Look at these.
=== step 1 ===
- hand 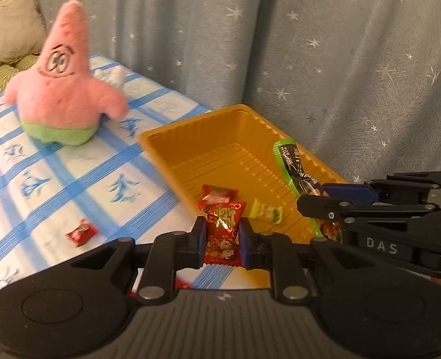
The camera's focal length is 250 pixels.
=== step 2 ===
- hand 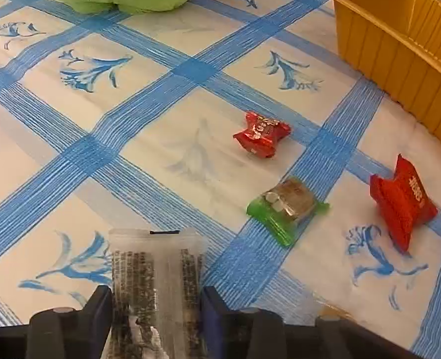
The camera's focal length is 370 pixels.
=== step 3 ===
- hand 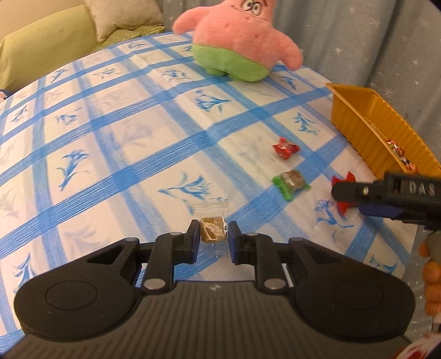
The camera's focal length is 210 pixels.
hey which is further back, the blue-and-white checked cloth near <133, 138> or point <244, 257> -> The more distant is the blue-and-white checked cloth near <133, 138>.
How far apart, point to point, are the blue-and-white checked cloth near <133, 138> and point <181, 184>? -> Straight line: 10.0cm.
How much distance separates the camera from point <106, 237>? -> 17.6cm.
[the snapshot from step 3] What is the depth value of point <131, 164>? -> Looks like 23.2cm.
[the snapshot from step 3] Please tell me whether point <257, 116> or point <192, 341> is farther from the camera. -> Point <257, 116>, by depth.
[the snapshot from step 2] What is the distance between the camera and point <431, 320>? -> Depth: 17.7cm.
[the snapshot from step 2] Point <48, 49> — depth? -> 27.8cm or so.
